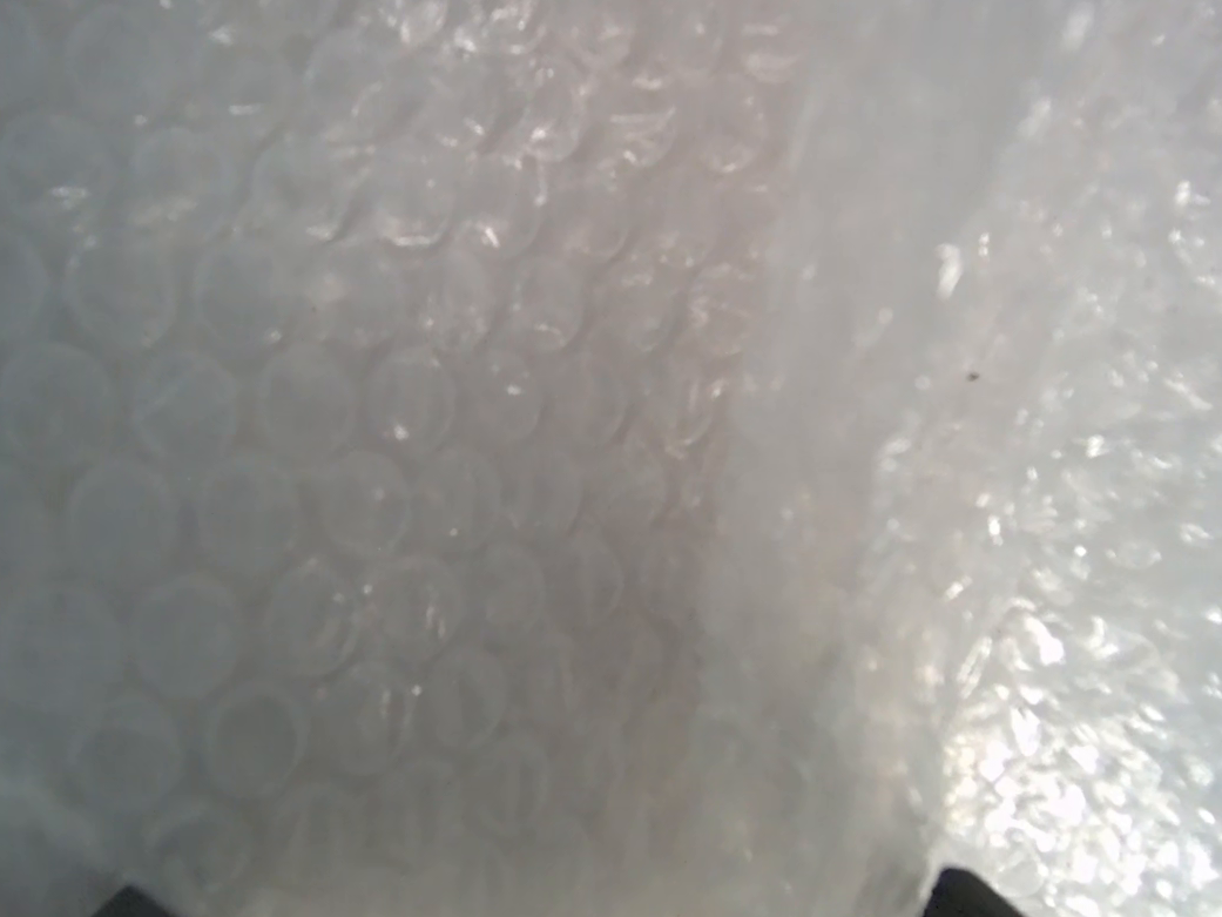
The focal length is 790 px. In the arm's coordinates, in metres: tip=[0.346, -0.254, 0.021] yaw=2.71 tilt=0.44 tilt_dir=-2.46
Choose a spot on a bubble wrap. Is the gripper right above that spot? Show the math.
Bubble wrap: at (423, 295)
Where the gripper would land: (551, 859)
Offset right in the image ~ -0.015 m
Offset up in the image ~ 0.064 m
Image right, in the arm's axes = (cos(yaw), sin(yaw)) = (cos(2.71), sin(2.71)) = (-0.908, 0.418)
Image up, in the arm's axes = (-sin(yaw), cos(yaw)) = (-0.418, -0.908)
Move = offset right * image right + offset up * image up = -0.015 * (-0.908, 0.418) + 0.064 * (-0.418, -0.908) = (-0.013, -0.064) m
New position = tip + move = (0.346, -0.254) + (-0.013, -0.064) = (0.333, -0.318) m
Distance to move = sqrt((-0.013)**2 + (-0.064)**2) = 0.065 m
Lined up (within 0.02 m)? 0.065 >= 0.02, so no
